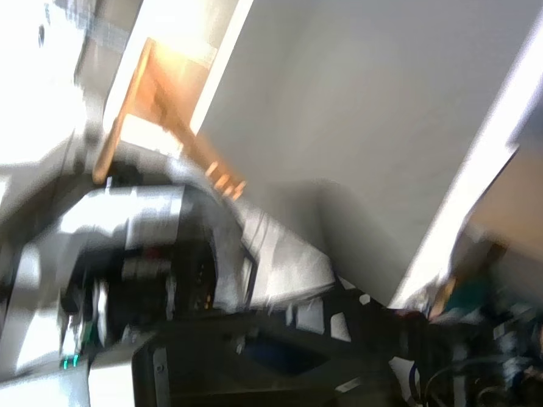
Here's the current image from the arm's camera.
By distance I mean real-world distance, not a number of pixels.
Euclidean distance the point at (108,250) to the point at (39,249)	0.110m
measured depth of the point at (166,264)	0.748m
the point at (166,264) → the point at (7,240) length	0.348m
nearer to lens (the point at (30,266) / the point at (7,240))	The point at (30,266)
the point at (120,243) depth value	0.675m
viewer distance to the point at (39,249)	0.597m
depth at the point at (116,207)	0.672m
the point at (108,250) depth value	0.663m
